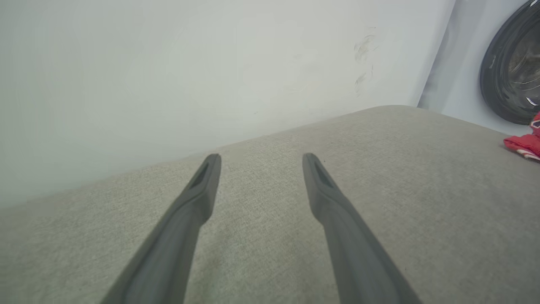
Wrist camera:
How far is the point at (257, 56) to the pale wall at (168, 63)? Use a full sentence.
Answer: The direct distance between the point at (257, 56) and the pale wall at (168, 63) works out to 17.0 centimeters.
Tell me which of the point at (274, 277) and the pale wall at (168, 63) is more distant from the lens. Use a full sentence.
Answer: As for the point at (274, 277) and the pale wall at (168, 63), the farther away is the pale wall at (168, 63).
Please give distance of the point at (165, 25) from the point at (85, 238). Use a full sentence.
Answer: The segment joining the point at (165, 25) and the point at (85, 238) has a length of 30.8 centimeters.
Distance, the point at (106, 110) to the point at (93, 230)? Use a full sentence.
Answer: Going straight from the point at (106, 110) to the point at (93, 230) covers 23.6 centimeters.
If you measured from the camera, would the point at (106, 110) or the point at (257, 56) be closer? Use a full sentence.
Answer: Of the point at (106, 110) and the point at (257, 56), the camera is closer to the point at (106, 110).
Check whether the distance from the camera to the point at (43, 140) is below 10 centimeters.
Answer: No.
